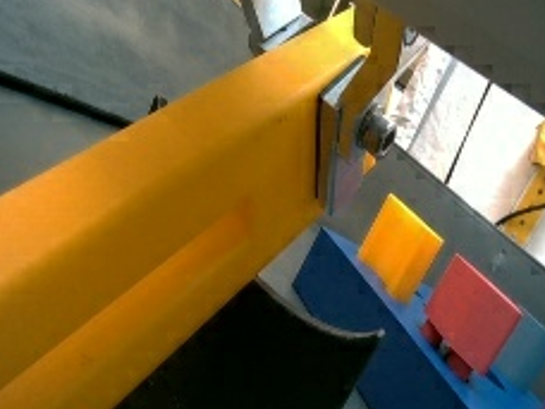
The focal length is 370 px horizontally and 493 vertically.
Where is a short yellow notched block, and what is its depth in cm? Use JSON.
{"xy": [397, 247], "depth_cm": 32.1}
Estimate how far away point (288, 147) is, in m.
0.109
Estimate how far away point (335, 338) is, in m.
0.122
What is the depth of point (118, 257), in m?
0.080
